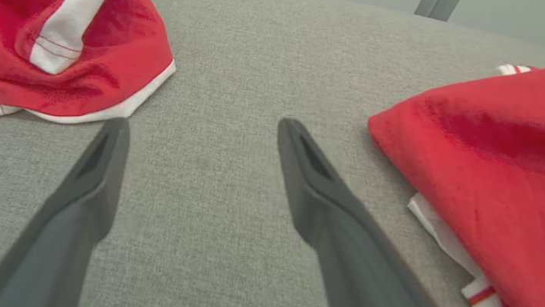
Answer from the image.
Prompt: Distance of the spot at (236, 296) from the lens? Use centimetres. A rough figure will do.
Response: 17 cm

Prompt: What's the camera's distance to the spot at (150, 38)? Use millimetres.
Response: 231 mm

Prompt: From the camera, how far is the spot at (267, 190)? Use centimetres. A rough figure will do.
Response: 21 cm

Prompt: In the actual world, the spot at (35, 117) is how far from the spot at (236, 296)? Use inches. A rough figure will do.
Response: 6 in

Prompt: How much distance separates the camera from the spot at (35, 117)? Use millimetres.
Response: 199 mm

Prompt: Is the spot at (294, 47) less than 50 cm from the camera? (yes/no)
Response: Yes

